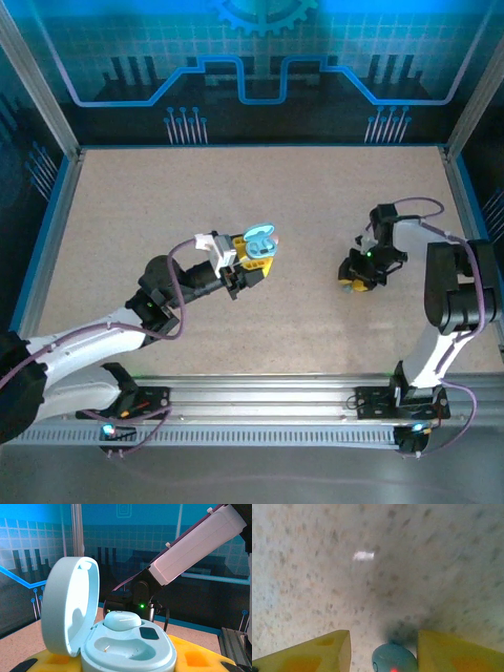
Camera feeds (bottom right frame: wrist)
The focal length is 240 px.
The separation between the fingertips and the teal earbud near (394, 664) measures 1.1 centimeters.
